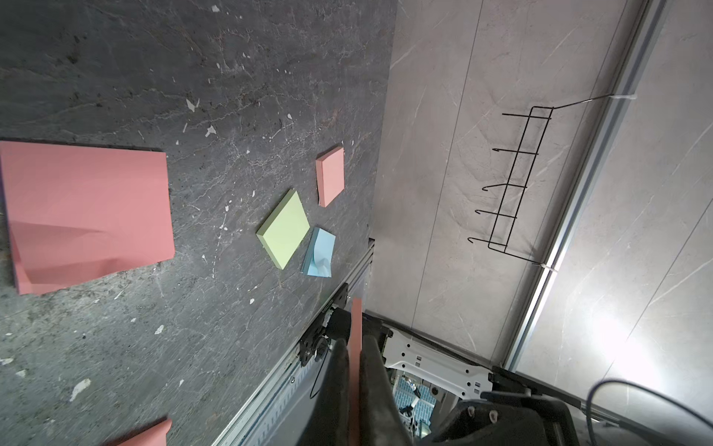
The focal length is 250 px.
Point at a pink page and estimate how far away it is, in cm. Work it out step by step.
Pixel: (87, 205)
Edges: (81, 147), (94, 278)
Size in pixels = sqrt((94 - 81)^2 + (278 - 147)^2) = 132 px
True size ≈ 7.3 cm
Distance = focal length * true size / size in pixels = 250 * 7.3 / 132 = 13.8 cm
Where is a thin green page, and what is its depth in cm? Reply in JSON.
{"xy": [283, 229], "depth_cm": 33.4}
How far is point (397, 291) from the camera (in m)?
0.856
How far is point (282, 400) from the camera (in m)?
0.458
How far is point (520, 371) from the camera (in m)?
0.755
